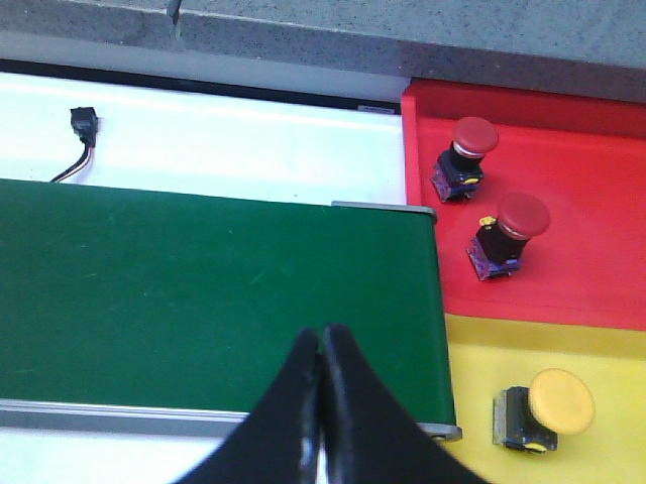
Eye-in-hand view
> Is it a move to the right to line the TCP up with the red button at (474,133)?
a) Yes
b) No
a
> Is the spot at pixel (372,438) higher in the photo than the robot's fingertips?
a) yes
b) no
b
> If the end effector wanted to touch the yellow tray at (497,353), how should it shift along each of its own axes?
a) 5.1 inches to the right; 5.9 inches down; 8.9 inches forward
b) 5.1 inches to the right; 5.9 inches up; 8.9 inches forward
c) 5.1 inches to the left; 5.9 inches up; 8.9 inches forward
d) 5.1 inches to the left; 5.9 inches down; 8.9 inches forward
a
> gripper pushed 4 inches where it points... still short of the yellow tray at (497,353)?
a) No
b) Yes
b
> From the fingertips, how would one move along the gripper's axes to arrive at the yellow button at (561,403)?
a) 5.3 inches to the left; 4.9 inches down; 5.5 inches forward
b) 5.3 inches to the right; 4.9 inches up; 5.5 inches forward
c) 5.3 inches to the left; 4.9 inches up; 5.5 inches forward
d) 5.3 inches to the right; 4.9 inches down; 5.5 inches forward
d
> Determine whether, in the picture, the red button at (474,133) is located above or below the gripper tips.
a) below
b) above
b
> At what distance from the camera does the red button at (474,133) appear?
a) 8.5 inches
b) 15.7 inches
b
